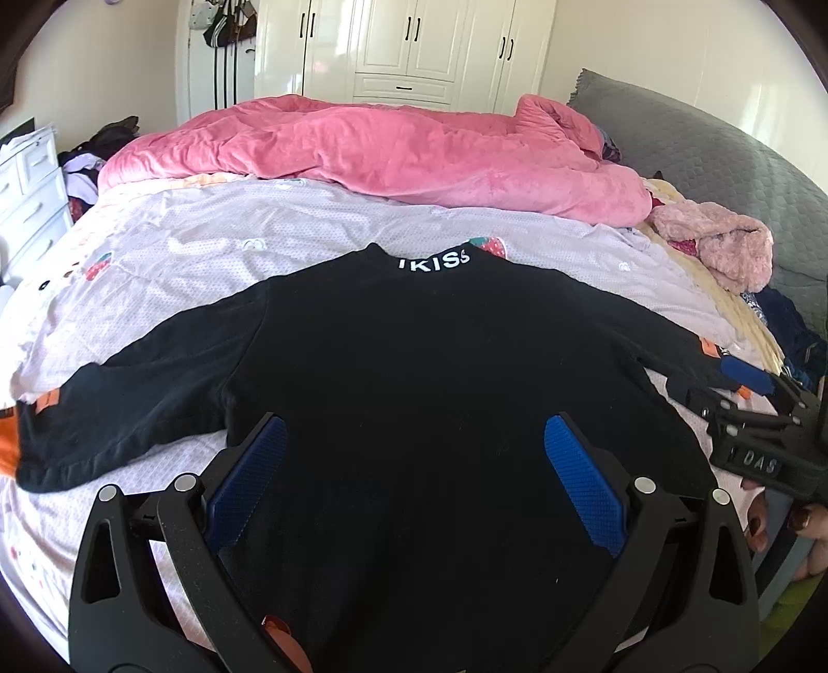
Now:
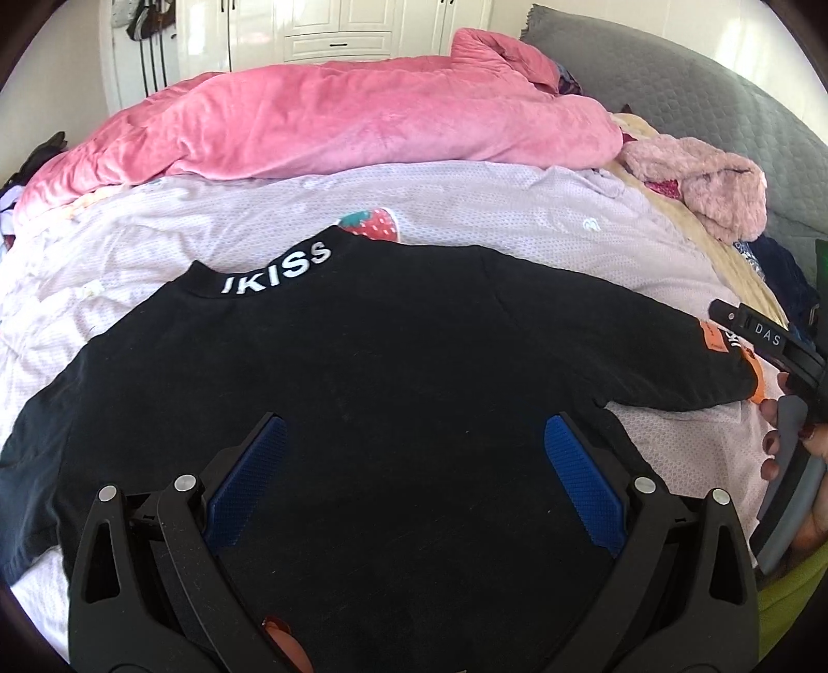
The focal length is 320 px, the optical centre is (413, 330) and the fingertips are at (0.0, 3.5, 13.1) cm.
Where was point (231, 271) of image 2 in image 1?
[399, 256]
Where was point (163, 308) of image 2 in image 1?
[351, 267]
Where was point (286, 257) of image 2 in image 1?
[445, 254]
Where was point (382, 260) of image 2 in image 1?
[503, 269]
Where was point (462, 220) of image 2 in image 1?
[544, 253]
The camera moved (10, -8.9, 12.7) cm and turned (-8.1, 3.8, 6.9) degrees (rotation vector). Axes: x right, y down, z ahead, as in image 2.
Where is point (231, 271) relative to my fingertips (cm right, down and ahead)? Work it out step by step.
Same point in image 1: (399, 256)
Lens distortion: too large to triangulate
Depth by eye ≈ 24.3 cm
Right of the camera ≈ -15.9 cm
Down from the camera ≈ -5.1 cm
Offset = (right, down, depth) - fingertips = (-15.9, -5.1, 24.3) - (0.0, 3.5, 13.1) = (-15.9, -8.6, 11.2) cm
Is that point where the fingertips would close? no
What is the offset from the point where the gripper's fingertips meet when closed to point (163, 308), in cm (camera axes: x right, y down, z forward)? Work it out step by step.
Same point in image 1: (351, 267)
Lens distortion: too large to triangulate
Depth by eye ≈ 19.7 cm
Right of the camera ≈ -20.1 cm
Down from the camera ≈ -1.7 cm
Offset = (right, down, depth) - fingertips = (-20.1, -1.7, 19.7) - (0.0, 3.5, 13.1) = (-20.1, -5.2, 6.6) cm
Is that point where the fingertips would close? no
